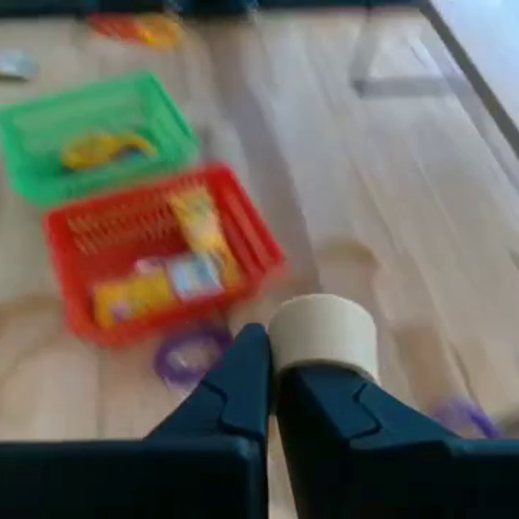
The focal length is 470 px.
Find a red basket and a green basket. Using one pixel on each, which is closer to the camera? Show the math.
Red basket: at (113, 229), depth ≈ 38.1 cm
Green basket: at (126, 103), depth ≈ 45.5 cm
Depths: 38.1 < 45.5
Closer to the camera: red basket
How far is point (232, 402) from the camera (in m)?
0.07
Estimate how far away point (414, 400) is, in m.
0.34
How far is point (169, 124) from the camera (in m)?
0.43
